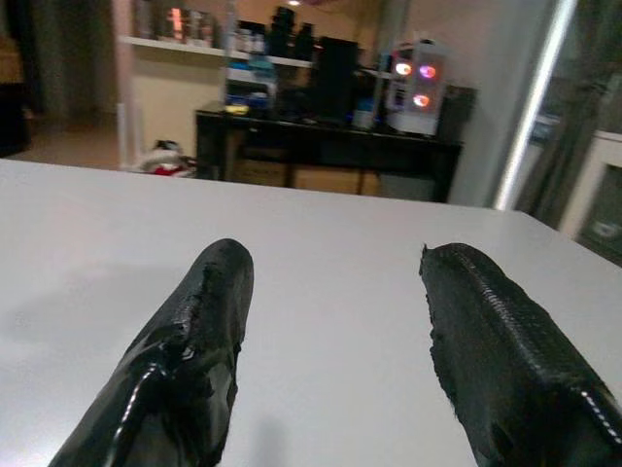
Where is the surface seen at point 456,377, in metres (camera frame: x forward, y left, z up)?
(0.083, -0.031, -0.031)

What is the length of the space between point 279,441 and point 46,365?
6.76 inches

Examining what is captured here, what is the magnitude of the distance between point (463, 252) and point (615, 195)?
1.130 m

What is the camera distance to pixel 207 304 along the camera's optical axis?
7.0cm

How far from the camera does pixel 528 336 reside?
0.064m

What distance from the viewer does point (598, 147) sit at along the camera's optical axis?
3.193ft

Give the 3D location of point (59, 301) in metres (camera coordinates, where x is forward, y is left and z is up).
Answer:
(0.344, 0.217, -0.062)

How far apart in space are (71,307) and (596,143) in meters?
1.159

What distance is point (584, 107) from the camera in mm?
1250

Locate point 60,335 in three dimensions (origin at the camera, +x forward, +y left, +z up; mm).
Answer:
(304, 192, -81)

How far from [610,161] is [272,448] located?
1.068m

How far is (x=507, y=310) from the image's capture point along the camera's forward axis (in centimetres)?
6.7

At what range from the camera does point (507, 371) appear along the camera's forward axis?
0.065 m

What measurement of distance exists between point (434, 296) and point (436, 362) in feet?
0.053

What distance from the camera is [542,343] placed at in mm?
63

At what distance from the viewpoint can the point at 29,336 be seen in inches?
11.79

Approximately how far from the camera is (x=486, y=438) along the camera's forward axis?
2.84 inches
